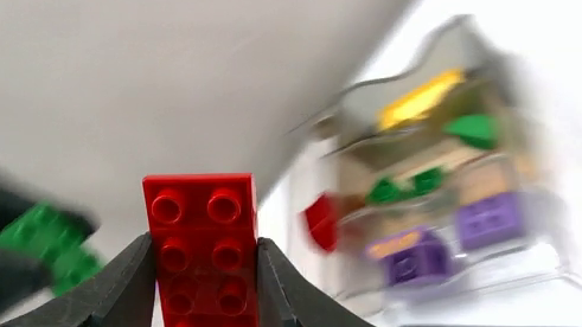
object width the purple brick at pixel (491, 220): 0.04 m
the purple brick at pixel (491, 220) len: 0.05 m
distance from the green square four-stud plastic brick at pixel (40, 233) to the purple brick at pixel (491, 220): 0.34 m
